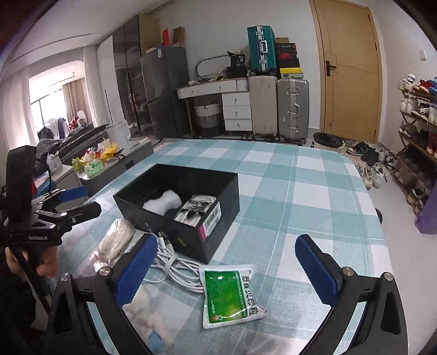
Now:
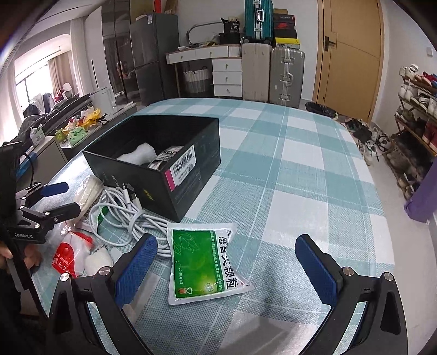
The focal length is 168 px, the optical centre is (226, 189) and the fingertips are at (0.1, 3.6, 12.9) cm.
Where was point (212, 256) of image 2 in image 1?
[237, 291]
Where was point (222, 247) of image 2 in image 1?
[245, 284]
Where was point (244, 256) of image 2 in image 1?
[262, 290]
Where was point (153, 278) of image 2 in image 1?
[187, 309]
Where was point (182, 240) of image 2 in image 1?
[213, 279]
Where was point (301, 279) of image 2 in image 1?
[308, 305]
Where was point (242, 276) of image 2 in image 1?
[261, 305]
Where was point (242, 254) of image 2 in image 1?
[261, 289]
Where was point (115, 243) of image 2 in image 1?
[150, 280]
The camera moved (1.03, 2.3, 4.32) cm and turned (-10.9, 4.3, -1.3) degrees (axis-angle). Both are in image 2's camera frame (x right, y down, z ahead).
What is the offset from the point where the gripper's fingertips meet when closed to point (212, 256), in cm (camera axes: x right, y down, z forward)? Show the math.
In image 1: (237, 291)
Lens distortion: too large to triangulate
Depth by eye ≈ 14.2 cm
Right of the camera ≈ -1.2 cm
Down from the camera ≈ 6.0 cm
Offset = (right, down, depth) - fingertips = (-1.2, 6.0, 14.2) - (0.1, 3.6, 12.9) = (-1.3, 2.4, 1.3) cm
Between the fingers? no
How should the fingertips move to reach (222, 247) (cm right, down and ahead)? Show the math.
In image 1: (245, 284)
Lens distortion: too large to triangulate
Depth by eye ≈ 15.2 cm
Right of the camera ≈ -0.4 cm
Down from the camera ≈ 5.6 cm
Offset = (right, down, depth) - fingertips = (-0.4, 5.6, 15.2) - (0.1, 3.6, 12.9) = (-0.5, 2.0, 2.3) cm
Between the fingers? no
